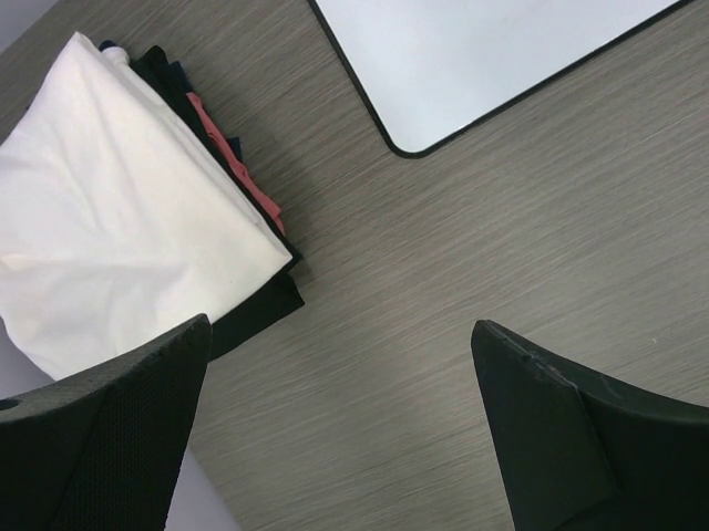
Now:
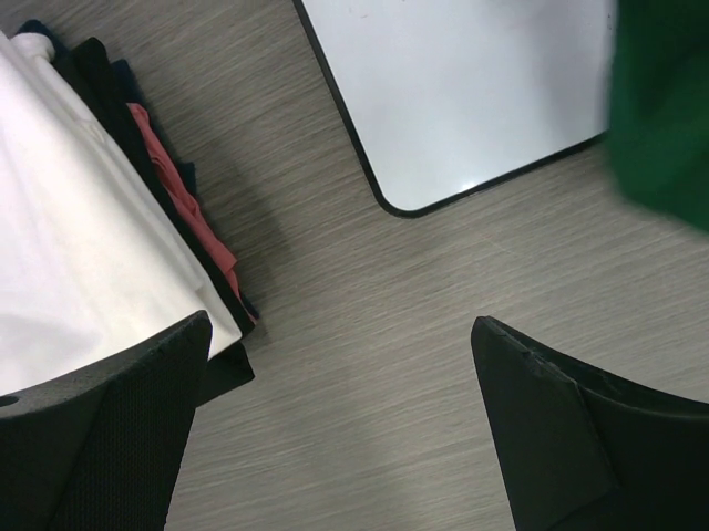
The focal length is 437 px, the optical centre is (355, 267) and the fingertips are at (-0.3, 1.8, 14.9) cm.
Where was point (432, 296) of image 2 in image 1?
[443, 222]
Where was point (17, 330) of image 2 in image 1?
[122, 274]
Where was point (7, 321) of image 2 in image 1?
[114, 269]
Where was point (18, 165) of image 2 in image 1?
[118, 143]
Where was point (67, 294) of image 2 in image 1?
[159, 240]
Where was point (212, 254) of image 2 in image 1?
[261, 205]
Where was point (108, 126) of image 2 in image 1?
[176, 110]
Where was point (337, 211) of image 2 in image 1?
[357, 161]
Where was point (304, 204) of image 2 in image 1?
[330, 158]
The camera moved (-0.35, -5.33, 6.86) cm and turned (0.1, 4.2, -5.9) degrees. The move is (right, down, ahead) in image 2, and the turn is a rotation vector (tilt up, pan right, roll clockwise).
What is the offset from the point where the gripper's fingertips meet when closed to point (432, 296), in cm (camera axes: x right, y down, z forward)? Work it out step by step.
Match in image 1: (443, 222)
Lens distortion: small
Without the rotation = (443, 222) rotated by (-0.1, -4.2, 5.9) degrees = (414, 231)
Shift in y = 231 − 296 = -65 px
Pixels from centre = 231 − 267 = -36 px
Depth = (focal length × move down − pixels from centre × move ahead) ÷ shift = (437 × (-5.33) − (-36) × 6.86) ÷ (-65) = (-2329.21 − (-246.96)) ÷ (-65) = -2082.25 ÷ (-65) = 32.0 cm
Right of the camera = (x − centre x) × depth ÷ focal length = (432 − 355) × 32.0 ÷ 437 = 5.6 cm
Down from the camera = (y − centre y) × depth ÷ focal length = (296 − 267) × 32.0 ÷ 437 = 2.1 cm
From the fingertips = (right, down, depth) − fingertips = (5.6, 2.1, 32.0) − (-0.3, 1.8, 14.9) = (5.9, 0.3, 17.1) cm
If I closed now, would that point be between the fingertips? no
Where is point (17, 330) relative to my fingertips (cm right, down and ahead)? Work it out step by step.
Match in image 1: (122, 274)
Lens distortion: small
Without the rotation = (122, 274) rotated by (-0.1, -4.2, 5.9) degrees = (80, 248)
Shift in y = 248 − 330 = -82 px
Pixels from centre = 248 − 267 = -19 px
Depth = (focal length × move down − pixels from centre × move ahead) ÷ shift = (437 × (-5.33) − (-19) × 6.86) ÷ (-82) = (-2329.21 − (-130.34)) ÷ (-82) = -2198.87 ÷ (-82) = 26.8 cm
Right of the camera ≈ -21.1 cm
Down from the camera ≈ 3.9 cm
From the fingertips = (right, down, depth) − fingertips = (-21.1, 3.9, 26.8) − (-0.3, 1.8, 14.9) = (-20.8, 2.1, 11.9) cm
If I closed now, would that point be between the fingertips? no
